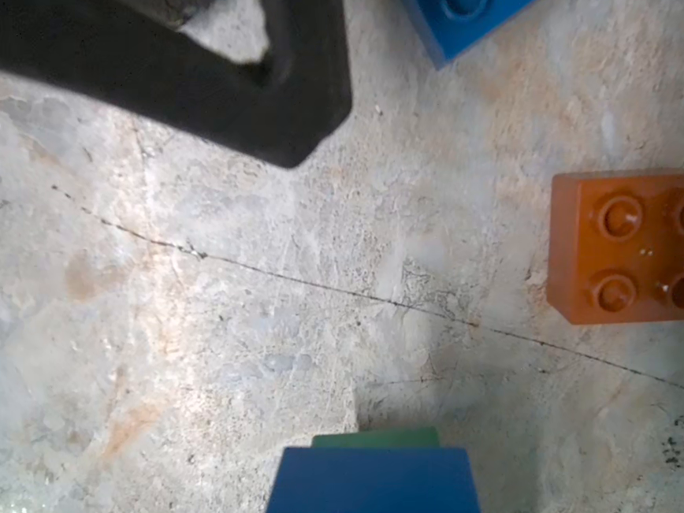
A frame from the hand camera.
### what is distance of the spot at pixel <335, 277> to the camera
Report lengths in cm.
Around 14.3 cm.

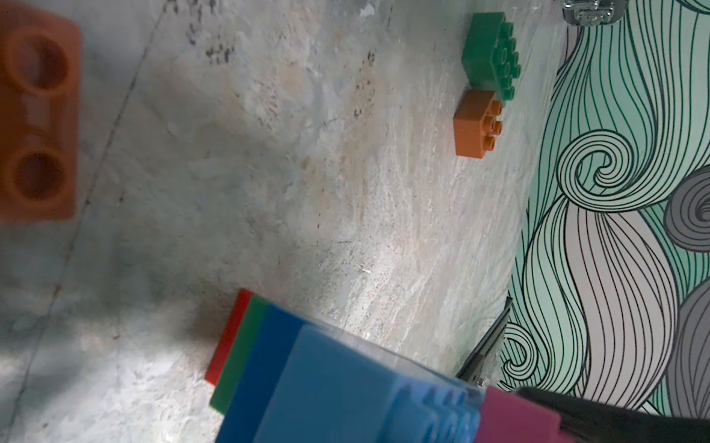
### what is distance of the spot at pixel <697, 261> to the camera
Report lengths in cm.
Around 62.4 cm.

